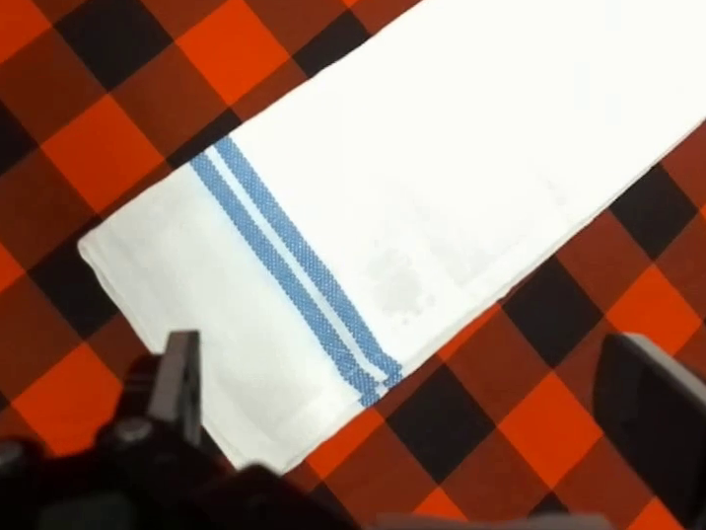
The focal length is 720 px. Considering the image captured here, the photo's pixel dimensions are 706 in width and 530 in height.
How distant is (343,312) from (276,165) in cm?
7.6

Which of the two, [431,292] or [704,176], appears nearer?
[431,292]

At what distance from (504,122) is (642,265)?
10.1 cm

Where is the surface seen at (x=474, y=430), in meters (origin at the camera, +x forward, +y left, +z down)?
(0.353, -0.057, 0.079)

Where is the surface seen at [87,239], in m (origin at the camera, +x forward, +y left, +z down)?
(0.302, 0.115, -0.011)

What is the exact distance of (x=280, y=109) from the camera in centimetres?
34.3

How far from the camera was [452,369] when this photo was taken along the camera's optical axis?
35.4 cm

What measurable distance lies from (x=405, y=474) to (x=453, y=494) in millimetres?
25

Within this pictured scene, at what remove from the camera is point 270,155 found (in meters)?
0.339

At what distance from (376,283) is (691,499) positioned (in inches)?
8.52

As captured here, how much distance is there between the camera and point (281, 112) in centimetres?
34.3

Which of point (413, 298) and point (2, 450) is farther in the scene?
point (413, 298)

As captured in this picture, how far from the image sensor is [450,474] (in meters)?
0.347

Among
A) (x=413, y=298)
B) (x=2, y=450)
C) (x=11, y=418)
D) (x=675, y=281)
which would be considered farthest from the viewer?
(x=675, y=281)

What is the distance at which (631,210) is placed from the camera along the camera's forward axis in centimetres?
39.2

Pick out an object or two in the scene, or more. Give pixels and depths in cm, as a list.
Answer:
- white cloth [495,157]: 37.2 cm

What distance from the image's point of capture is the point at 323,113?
349 mm

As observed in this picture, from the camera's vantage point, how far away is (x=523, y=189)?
0.374 metres
